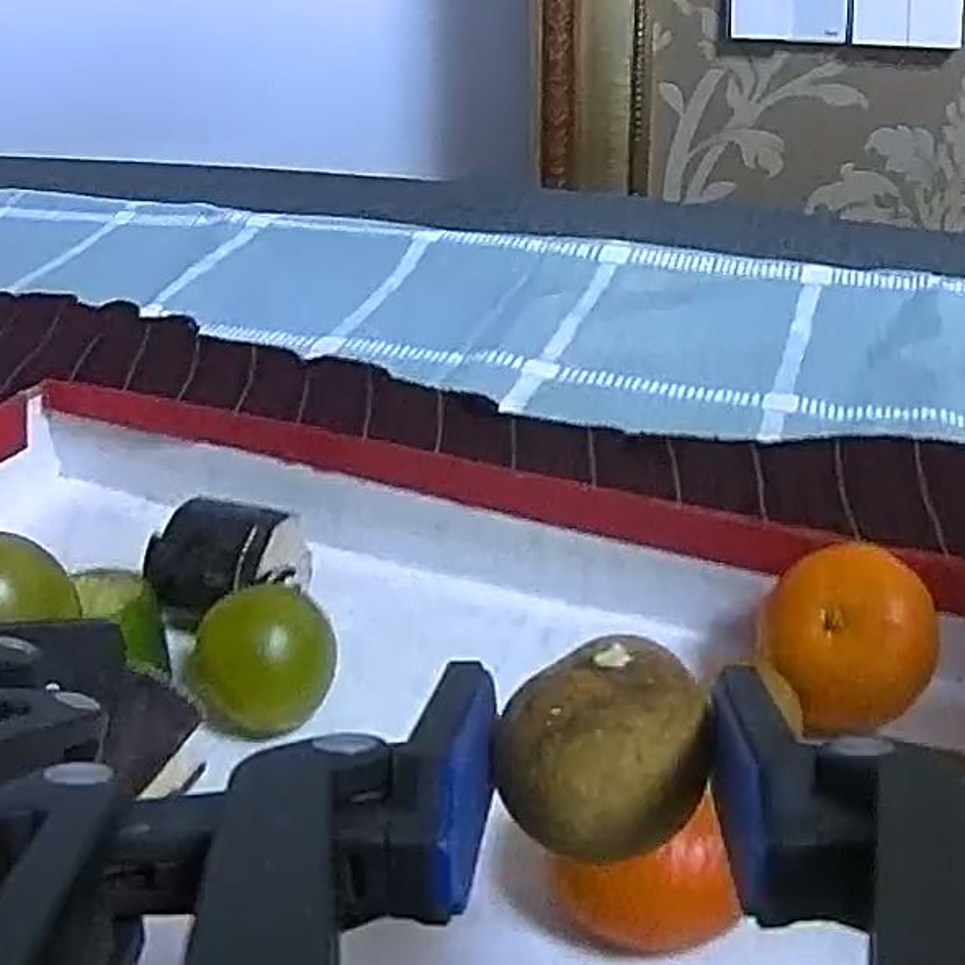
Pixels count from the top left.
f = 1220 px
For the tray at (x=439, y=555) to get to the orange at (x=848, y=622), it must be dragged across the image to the right.
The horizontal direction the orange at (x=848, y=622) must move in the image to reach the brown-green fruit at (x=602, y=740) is left.
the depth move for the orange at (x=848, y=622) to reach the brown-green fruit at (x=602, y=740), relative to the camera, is closer
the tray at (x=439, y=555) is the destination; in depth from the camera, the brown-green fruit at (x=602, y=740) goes farther
